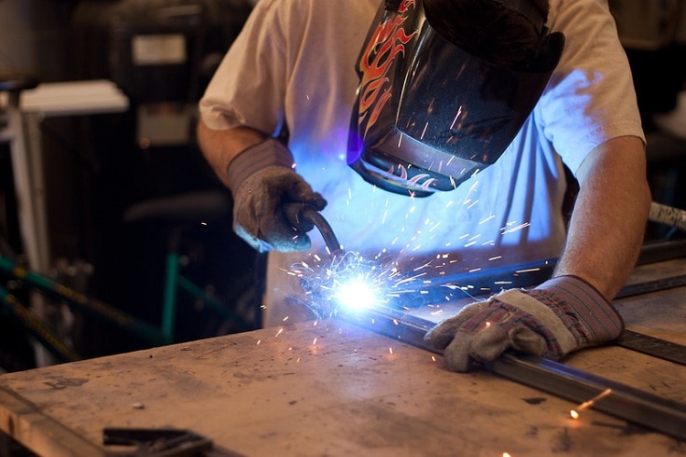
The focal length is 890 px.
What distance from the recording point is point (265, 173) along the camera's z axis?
1.63 m

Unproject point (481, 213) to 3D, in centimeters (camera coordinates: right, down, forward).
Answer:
(30, -3, 192)

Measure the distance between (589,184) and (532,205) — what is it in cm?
33

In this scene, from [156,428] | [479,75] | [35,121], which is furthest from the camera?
[35,121]

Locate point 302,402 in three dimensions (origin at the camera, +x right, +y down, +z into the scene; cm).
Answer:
(-5, 22, 114)

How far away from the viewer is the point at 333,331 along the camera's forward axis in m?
1.45

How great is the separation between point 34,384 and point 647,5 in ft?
16.1

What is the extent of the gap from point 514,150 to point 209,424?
1069 mm

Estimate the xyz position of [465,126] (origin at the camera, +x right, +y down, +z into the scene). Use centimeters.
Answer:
(18, -15, 128)

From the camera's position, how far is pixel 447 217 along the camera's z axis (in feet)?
6.22

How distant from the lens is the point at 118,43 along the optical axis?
3.99 m

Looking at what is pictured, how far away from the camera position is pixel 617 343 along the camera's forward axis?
1.39 metres

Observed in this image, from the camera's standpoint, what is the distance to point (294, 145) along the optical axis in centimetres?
193

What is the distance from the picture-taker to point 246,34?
1.91 meters

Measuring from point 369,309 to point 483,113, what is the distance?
0.41m

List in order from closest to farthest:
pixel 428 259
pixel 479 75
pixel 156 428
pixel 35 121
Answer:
pixel 156 428
pixel 479 75
pixel 428 259
pixel 35 121

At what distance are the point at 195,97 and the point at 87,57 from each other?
646 mm

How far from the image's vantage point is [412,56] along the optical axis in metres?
1.30

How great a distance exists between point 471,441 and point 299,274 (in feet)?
2.95

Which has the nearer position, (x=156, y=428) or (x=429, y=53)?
(x=156, y=428)

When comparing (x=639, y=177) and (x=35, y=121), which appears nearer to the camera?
(x=639, y=177)

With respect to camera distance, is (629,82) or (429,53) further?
(629,82)

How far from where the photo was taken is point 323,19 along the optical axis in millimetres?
1840
